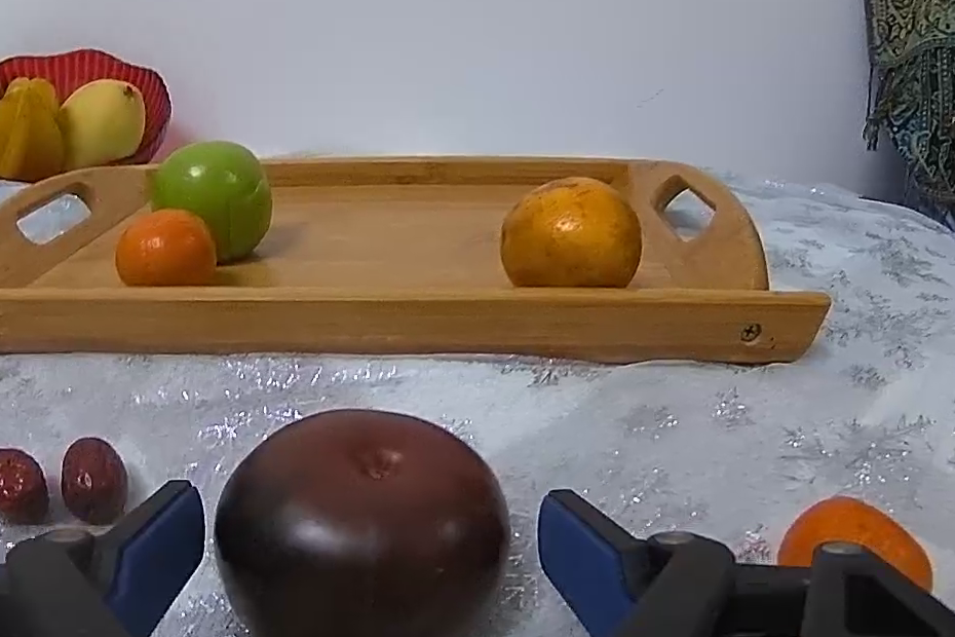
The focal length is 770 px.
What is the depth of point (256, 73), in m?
0.742
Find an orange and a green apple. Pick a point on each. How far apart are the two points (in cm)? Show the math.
Orange: pixel (572, 232), depth ~ 25.9 cm
Green apple: pixel (213, 196), depth ~ 33.7 cm
Offset in the image plane ~ 14.4 cm
Depth offset = 33.7 - 25.9 = 7.8 cm
Straight-line distance = sqrt(offset in the image plane**2 + depth offset**2) = sqrt(14.4**2 + 7.8**2) = 16.4 cm
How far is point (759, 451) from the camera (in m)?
0.210
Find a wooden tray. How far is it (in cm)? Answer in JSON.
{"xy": [354, 314], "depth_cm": 26.3}
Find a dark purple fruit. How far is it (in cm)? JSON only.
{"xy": [361, 541], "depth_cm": 14.2}
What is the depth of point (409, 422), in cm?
17.3
